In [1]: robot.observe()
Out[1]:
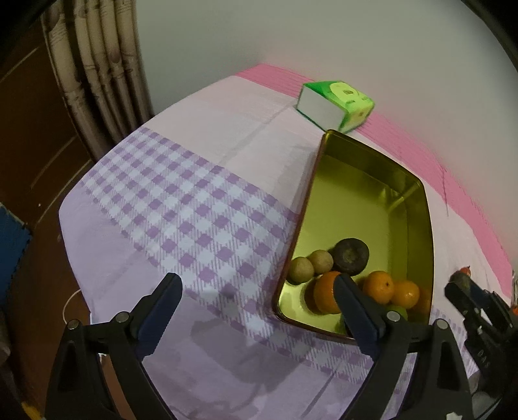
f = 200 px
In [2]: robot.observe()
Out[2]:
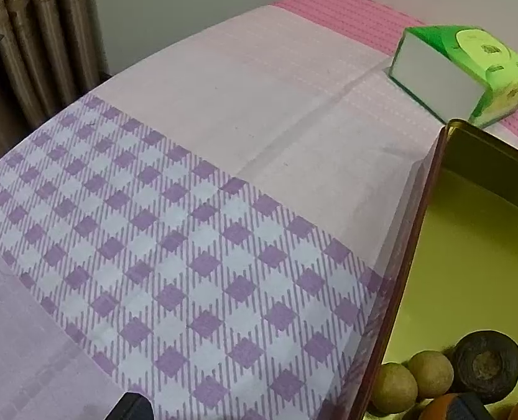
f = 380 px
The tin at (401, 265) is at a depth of 16.6 centimetres.
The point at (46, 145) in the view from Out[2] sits 26.5 centimetres from the camera.
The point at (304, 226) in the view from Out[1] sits 21.5 centimetres from the camera.
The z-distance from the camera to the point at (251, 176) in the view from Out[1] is 23.7 centimetres.
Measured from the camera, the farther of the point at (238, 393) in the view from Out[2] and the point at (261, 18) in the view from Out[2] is the point at (261, 18) in the view from Out[2].
